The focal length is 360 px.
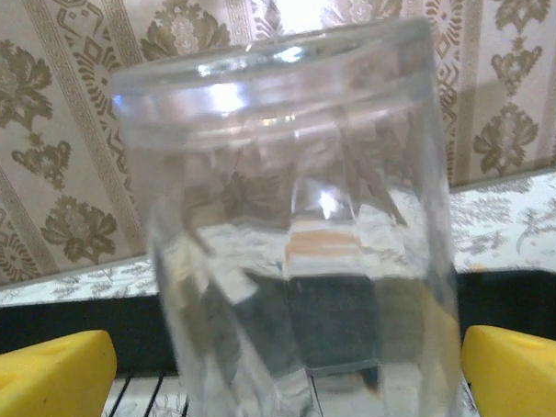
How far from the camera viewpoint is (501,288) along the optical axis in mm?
143

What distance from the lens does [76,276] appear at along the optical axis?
0.31 m

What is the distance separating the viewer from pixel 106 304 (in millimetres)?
167

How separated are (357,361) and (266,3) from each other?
258mm

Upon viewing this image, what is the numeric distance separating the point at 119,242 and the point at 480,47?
0.38m

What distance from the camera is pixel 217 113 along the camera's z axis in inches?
10.38

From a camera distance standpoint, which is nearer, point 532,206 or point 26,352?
point 26,352

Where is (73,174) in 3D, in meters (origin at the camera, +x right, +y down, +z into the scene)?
(-0.180, -0.029, 0.315)

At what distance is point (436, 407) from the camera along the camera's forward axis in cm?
16.1

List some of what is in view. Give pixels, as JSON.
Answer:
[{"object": "clear glass tumbler", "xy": [290, 219]}]

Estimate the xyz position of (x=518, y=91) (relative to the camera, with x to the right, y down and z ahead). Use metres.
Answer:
(0.228, -0.111, 0.332)

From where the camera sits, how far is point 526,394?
0.07m

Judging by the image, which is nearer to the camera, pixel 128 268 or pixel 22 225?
pixel 128 268

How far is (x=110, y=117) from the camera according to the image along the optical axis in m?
0.30

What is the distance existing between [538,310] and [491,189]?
211 millimetres

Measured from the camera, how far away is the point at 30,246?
341 mm

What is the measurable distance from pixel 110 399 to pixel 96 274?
5.41 inches

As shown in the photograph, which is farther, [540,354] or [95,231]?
[95,231]
